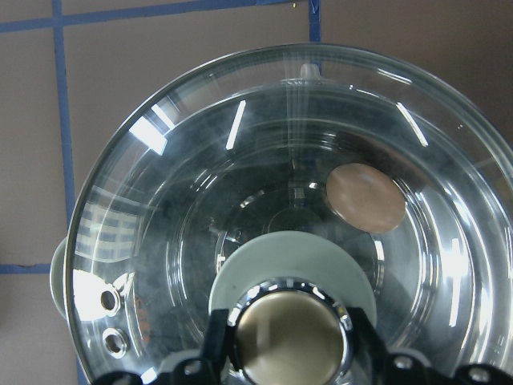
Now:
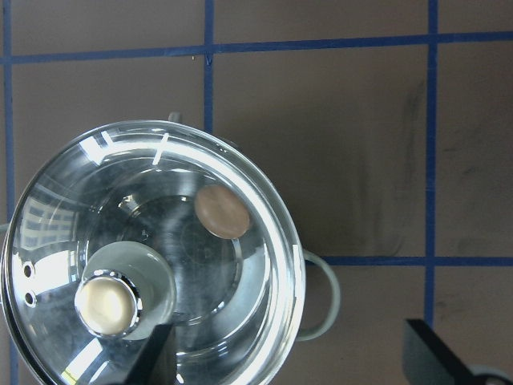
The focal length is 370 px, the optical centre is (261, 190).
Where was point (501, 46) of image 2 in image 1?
out of view
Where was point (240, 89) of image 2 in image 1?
[358, 42]
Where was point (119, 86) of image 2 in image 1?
[200, 46]
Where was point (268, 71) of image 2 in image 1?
[393, 17]
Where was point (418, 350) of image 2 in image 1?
on the gripper
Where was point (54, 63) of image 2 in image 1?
[117, 22]
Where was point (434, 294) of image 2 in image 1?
out of view
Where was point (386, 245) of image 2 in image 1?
out of view
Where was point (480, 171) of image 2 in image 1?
out of view
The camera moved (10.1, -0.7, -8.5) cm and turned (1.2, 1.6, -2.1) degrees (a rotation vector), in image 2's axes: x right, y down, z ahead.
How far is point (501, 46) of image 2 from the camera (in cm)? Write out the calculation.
Same point in image 1: out of view, so can't triangulate
Depth by eye: about 38.3 cm
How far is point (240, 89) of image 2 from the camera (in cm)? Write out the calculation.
Same point in image 1: (358, 42)
Lens distortion: small
Corrected for the turn = (358, 42) rotated by (-1.2, -1.6, 2.1) degrees = (351, 55)
Shift in x = 351 - 240 = 111 px
Pixels from centre = 351 - 261 = 90 px
Depth = (focal length * move right - pixels from centre * move ahead) / shift = (370 * 10.1 - 90 * (-8.5)) / 111 = (3737 - (-765)) / 111 = 4502 / 111 = 40.6 cm
